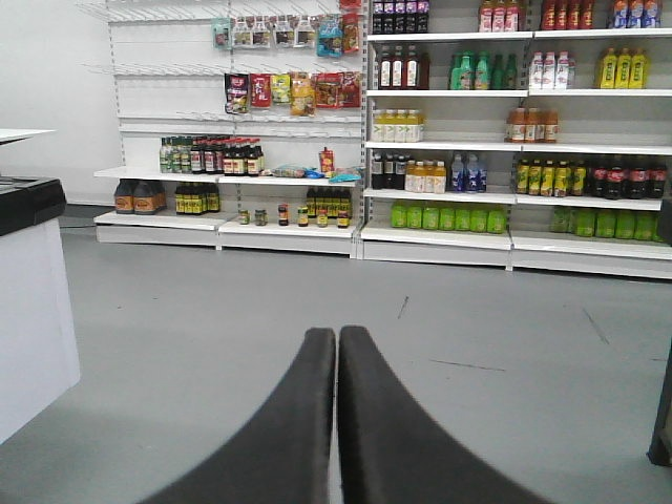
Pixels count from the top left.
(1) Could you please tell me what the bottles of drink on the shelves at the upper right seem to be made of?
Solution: Clear plastic, it seems.
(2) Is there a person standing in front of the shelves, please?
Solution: No, there is nobody standing in front of the shelves.
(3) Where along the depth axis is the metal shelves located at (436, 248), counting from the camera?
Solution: 3.02 meters
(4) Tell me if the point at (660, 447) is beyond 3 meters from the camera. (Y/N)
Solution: N
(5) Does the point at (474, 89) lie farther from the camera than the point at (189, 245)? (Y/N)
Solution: N
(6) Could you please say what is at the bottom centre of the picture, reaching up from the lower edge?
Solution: It is a dark, two-pronged object, most likely the gripper's own fingers.
